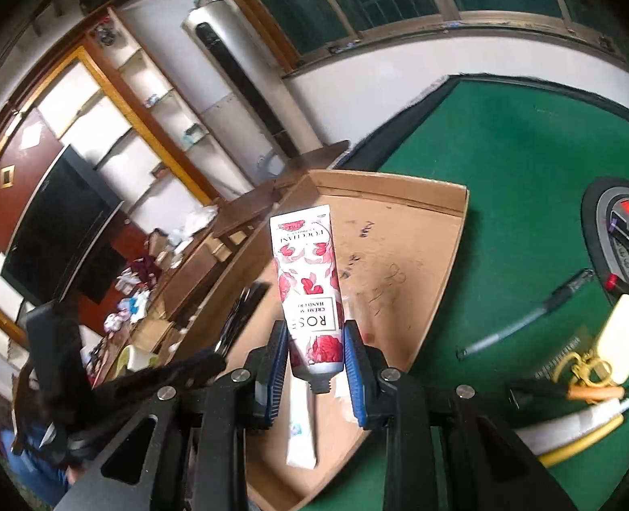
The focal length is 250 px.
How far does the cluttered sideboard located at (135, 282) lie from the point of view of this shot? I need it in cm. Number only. 158.6
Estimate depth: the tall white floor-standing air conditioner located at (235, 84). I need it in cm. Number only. 136.8
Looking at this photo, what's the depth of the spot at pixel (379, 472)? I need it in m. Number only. 0.117
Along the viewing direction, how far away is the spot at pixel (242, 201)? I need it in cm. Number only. 130.4
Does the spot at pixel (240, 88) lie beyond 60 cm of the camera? Yes.
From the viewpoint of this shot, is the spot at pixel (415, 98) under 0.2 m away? No.
